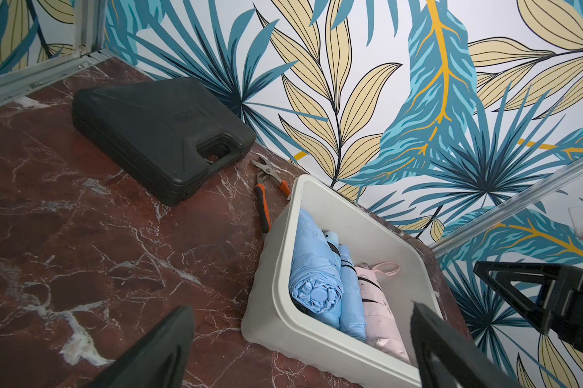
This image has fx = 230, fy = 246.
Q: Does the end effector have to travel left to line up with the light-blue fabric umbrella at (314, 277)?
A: No
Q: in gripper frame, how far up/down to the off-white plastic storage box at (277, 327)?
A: Down: 13.3 cm
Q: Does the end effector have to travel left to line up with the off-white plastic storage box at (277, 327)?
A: Yes
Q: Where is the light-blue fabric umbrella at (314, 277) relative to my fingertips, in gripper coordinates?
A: Right: 1.7 cm, then down: 11.0 cm, then forward: 11.9 cm
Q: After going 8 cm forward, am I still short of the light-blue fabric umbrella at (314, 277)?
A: Yes
